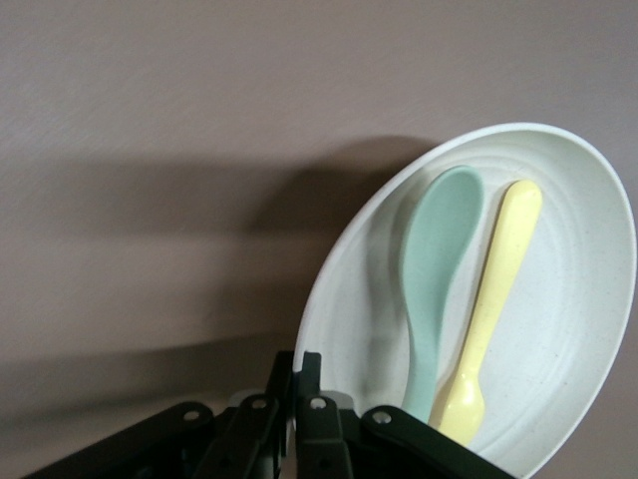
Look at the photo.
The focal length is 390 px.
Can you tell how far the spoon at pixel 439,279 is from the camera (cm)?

Somewhere near 17.3 centimetres.

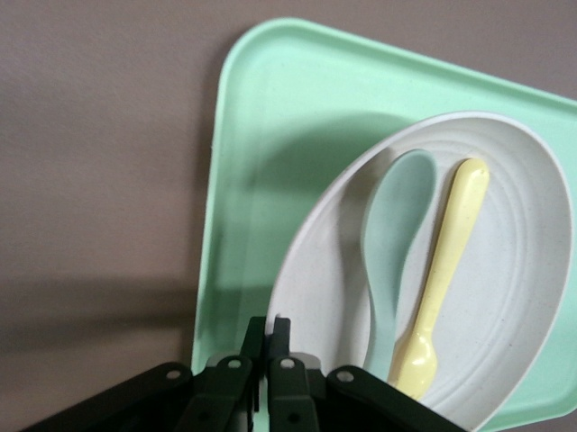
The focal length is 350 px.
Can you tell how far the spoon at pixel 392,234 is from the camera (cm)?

Somewhere near 16.5 centimetres.

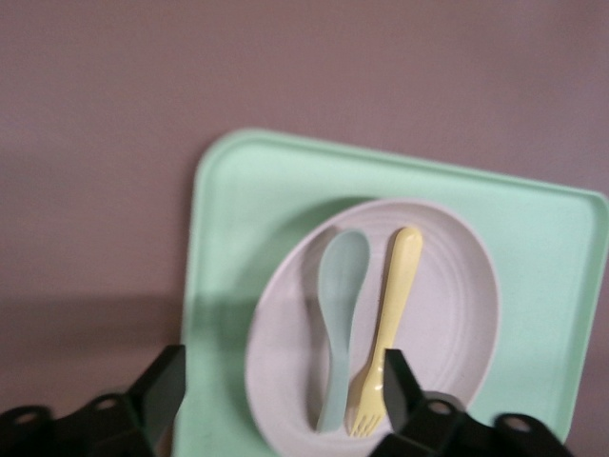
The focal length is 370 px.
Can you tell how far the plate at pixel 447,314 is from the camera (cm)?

Somewhere near 27.7 centimetres.

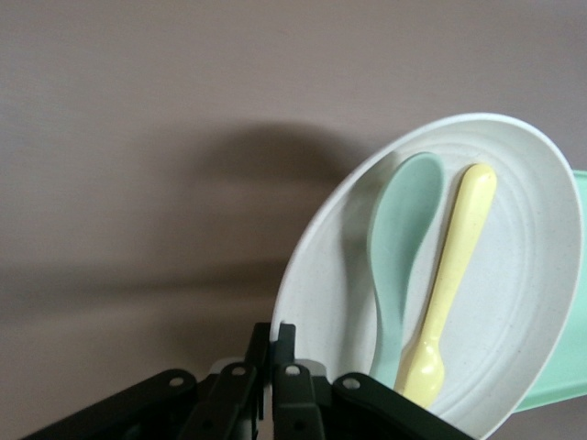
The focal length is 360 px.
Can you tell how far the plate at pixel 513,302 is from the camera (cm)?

Somewhere near 21.2 centimetres.

